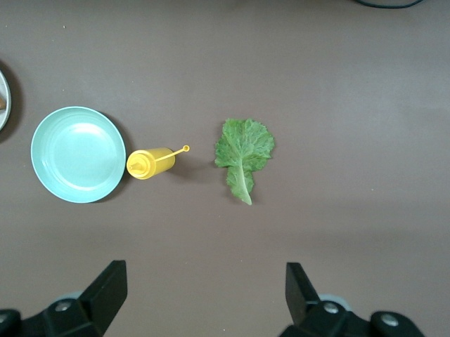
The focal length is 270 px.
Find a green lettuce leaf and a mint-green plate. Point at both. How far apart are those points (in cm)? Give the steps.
Green lettuce leaf: pixel (244, 147), depth ≈ 54.3 cm
Mint-green plate: pixel (79, 154), depth ≈ 57.2 cm
Difference in the image plane ≈ 34.7 cm
Depth difference = 57.2 - 54.3 = 2.9 cm
Total distance = sqrt(difference in the image plane^2 + depth difference^2) = sqrt(34.7^2 + 2.9^2) = 34.8 cm
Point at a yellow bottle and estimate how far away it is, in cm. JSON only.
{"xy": [144, 163], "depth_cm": 42.1}
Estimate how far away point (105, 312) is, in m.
0.123
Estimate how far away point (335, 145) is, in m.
0.557
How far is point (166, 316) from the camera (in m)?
0.614
